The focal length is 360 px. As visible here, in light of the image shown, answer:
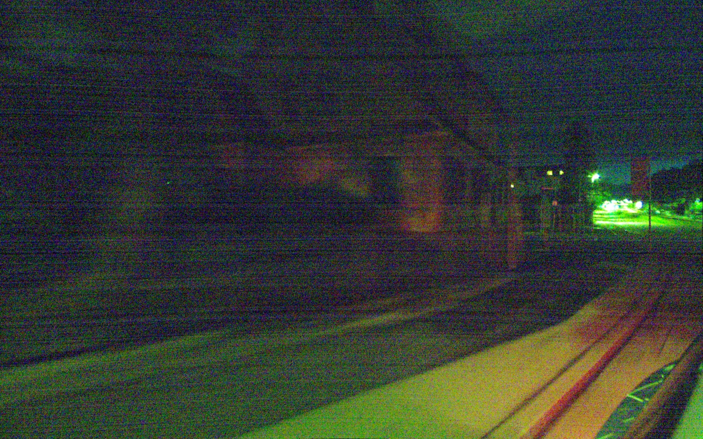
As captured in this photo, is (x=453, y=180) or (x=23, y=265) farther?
(x=453, y=180)

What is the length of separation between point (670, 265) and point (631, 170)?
25.4 feet

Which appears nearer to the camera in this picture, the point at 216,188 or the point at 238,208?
the point at 238,208

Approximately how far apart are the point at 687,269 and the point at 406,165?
29.2 ft

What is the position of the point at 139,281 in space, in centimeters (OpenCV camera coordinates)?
(-321, 98, 563)

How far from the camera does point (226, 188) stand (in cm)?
1236

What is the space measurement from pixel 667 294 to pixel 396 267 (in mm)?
5371

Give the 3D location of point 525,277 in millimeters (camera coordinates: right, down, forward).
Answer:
(4022, 1350, 8181)

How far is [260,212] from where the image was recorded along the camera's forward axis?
11.5m

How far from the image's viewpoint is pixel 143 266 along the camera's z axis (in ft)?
18.9

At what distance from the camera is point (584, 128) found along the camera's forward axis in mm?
75157

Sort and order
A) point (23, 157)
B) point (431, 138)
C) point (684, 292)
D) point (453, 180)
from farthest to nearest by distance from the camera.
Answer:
point (453, 180) > point (431, 138) > point (23, 157) > point (684, 292)

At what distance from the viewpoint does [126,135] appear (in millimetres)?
5495

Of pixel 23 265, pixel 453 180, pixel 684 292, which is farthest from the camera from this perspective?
pixel 453 180

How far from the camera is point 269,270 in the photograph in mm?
6763

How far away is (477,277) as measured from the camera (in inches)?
320

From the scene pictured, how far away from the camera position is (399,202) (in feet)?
42.8

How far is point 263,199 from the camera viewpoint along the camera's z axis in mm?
11915

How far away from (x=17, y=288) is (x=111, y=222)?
1449 millimetres

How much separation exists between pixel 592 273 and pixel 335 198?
7.15 metres

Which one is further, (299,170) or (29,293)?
(299,170)

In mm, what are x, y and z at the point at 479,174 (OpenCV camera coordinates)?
(6496, -1912, 17773)

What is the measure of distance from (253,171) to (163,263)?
8778 mm
